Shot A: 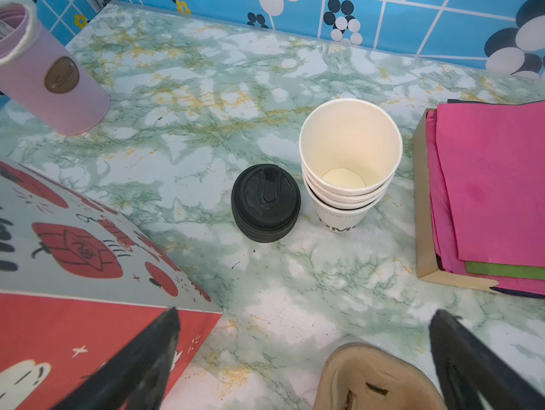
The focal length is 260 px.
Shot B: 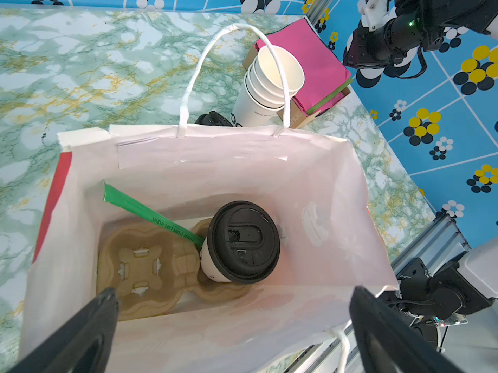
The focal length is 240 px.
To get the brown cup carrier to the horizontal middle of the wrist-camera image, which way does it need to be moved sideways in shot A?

Left

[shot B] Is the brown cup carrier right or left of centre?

Left

